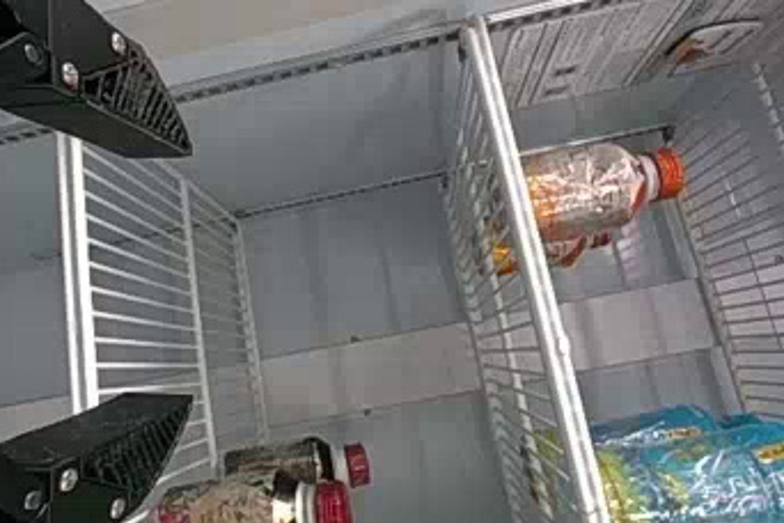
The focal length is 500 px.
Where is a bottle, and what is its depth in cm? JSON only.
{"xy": [248, 510], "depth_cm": 32.7}
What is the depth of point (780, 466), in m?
0.304
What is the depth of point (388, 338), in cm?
62.8
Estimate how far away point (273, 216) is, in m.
0.675
